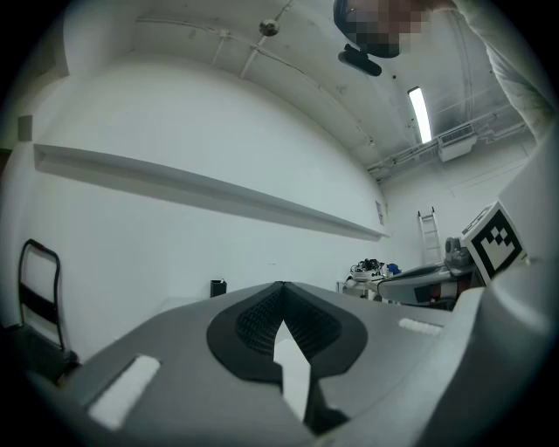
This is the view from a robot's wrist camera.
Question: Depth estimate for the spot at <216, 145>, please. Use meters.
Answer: Around 1.90 metres.

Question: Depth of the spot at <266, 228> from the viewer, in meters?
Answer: 2.35 metres or so.

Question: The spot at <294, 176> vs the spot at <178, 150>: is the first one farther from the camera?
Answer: yes

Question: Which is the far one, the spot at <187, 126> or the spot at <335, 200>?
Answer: The spot at <335, 200> lies farther out.

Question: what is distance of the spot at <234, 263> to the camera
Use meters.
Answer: I'd estimate 1.87 metres.

